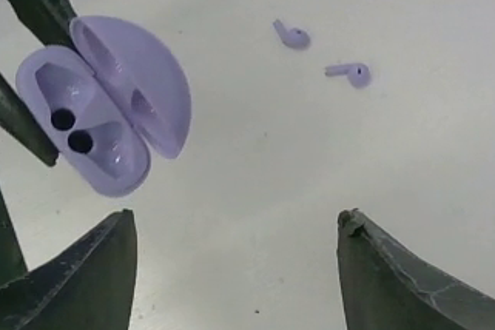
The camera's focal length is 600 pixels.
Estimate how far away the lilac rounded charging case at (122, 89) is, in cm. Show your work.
Physical size ≈ 4.2 cm
Edges: (55, 143), (170, 52)
Size in the image = √((170 − 55)² + (143 − 52)²) = 147 px
Distance = focal length × physical size / size in the image = 600 × 4.2 / 147 = 17.1 cm
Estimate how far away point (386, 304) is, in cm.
10.1
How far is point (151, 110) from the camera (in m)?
0.169
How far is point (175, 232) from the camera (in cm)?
41.3
